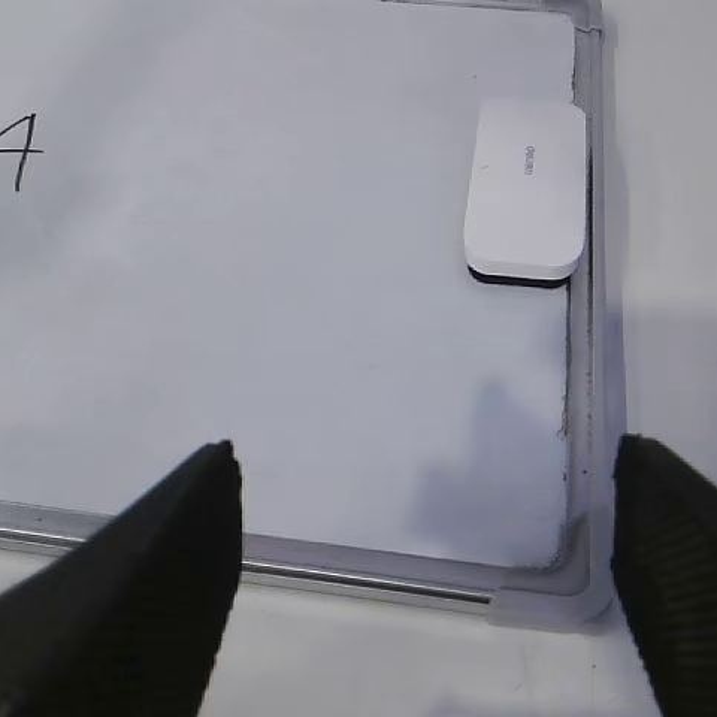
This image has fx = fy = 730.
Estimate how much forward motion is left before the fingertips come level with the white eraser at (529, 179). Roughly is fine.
30 centimetres

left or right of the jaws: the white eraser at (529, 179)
Right

